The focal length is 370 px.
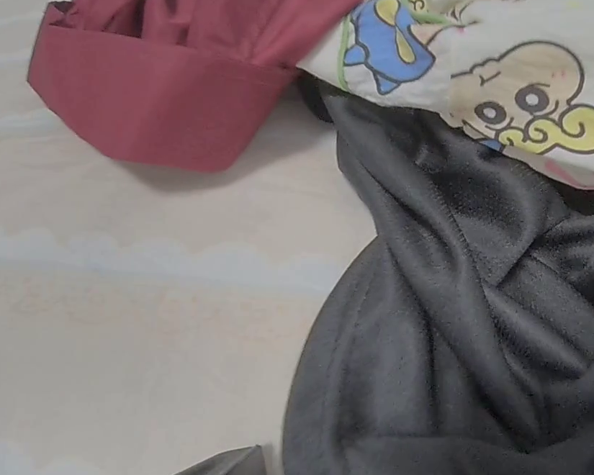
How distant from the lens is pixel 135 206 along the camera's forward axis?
0.15m

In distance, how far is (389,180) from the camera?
0.388ft

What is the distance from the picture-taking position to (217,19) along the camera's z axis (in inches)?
5.28

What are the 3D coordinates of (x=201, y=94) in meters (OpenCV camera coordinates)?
(-0.035, -0.049, 0.133)

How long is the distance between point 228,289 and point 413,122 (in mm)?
86

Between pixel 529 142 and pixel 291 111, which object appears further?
pixel 291 111

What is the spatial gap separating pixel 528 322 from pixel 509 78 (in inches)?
2.89

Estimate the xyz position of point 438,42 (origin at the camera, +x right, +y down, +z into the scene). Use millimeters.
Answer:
(41, -64, 106)

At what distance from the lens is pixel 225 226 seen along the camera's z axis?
14.6 cm

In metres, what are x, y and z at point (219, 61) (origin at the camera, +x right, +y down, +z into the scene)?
(-0.029, -0.060, 0.129)

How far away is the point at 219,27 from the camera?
0.13 metres

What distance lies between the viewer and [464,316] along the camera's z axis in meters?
0.09

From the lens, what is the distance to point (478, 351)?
0.289 ft

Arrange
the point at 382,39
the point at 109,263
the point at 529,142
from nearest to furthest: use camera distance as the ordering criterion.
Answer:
the point at 529,142 → the point at 382,39 → the point at 109,263

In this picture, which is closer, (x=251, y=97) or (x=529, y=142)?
(x=529, y=142)

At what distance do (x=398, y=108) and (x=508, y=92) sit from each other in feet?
0.14

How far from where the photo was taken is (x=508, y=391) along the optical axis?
3.22 inches

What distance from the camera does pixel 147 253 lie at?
0.463ft

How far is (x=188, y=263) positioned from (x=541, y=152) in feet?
0.41

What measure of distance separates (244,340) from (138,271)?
4.8 centimetres

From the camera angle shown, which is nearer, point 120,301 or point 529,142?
point 529,142

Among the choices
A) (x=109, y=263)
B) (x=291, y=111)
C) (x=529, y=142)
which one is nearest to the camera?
(x=529, y=142)

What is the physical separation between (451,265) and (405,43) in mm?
76
